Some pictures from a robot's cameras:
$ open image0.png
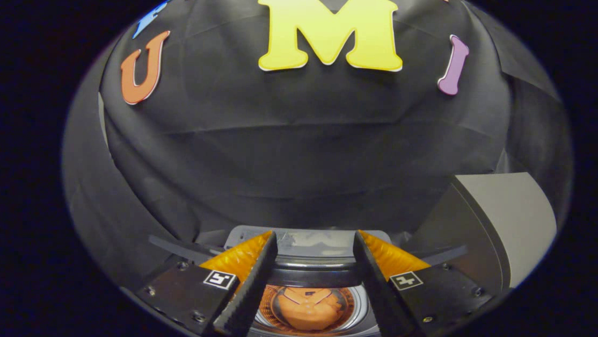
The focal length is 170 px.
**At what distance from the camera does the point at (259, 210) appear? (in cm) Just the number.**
67.0

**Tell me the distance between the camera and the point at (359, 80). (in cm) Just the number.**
34.7

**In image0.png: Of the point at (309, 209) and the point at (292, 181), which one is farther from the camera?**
point at (309, 209)

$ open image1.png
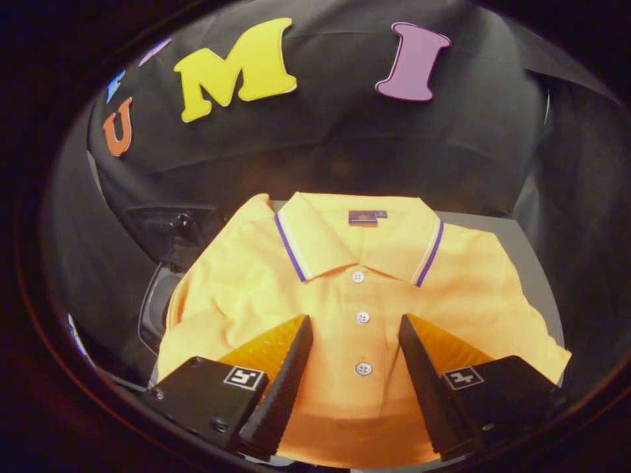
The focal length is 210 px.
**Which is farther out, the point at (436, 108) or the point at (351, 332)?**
point at (436, 108)

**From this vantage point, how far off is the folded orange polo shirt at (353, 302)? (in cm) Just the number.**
13.7

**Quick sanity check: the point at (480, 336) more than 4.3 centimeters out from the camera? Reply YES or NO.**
YES

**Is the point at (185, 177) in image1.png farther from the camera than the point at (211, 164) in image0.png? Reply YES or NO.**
YES

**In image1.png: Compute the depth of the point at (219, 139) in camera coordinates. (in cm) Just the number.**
52.0

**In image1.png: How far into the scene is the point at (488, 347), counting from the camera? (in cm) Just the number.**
8.5

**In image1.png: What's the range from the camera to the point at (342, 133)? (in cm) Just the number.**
49.4

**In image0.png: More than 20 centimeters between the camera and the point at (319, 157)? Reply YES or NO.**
YES

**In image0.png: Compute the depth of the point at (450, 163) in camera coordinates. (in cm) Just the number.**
50.3

